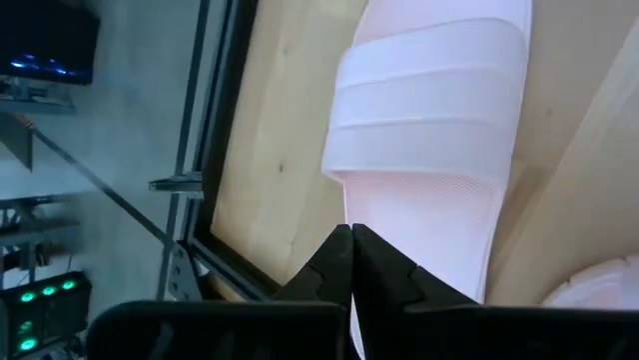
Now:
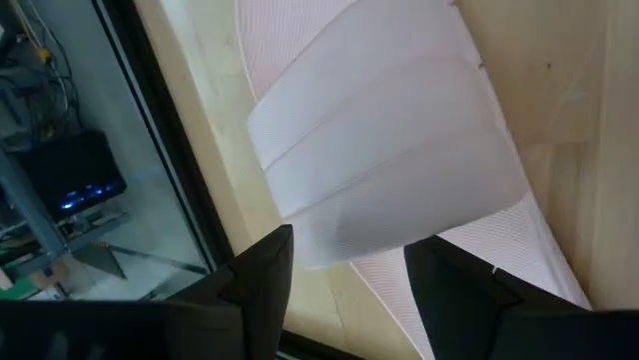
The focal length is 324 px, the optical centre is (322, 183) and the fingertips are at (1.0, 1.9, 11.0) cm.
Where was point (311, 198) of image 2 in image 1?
[360, 121]
